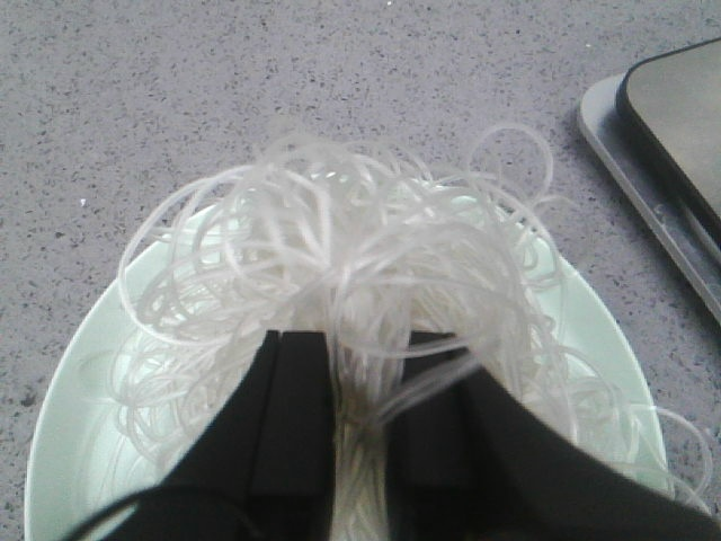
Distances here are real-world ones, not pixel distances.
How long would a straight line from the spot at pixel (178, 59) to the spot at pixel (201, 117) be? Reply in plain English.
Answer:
A straight line from the spot at pixel (178, 59) to the spot at pixel (201, 117) would be 4 centimetres long.
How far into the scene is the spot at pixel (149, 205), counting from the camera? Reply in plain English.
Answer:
The z-distance from the camera to the spot at pixel (149, 205) is 23 centimetres.
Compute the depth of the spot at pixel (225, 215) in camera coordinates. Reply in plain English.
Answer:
The z-distance from the camera to the spot at pixel (225, 215) is 16 centimetres.
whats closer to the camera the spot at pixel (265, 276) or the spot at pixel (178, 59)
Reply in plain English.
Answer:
Out of the spot at pixel (265, 276) and the spot at pixel (178, 59), closest to the camera is the spot at pixel (265, 276).
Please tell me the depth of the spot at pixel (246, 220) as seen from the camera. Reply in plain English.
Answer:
Seen from the camera, the spot at pixel (246, 220) lies at a depth of 15 centimetres.
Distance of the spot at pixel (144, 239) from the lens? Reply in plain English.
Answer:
The depth of the spot at pixel (144, 239) is 22 centimetres.
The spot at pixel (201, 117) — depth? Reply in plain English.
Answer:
The range from the camera to the spot at pixel (201, 117) is 25 centimetres.
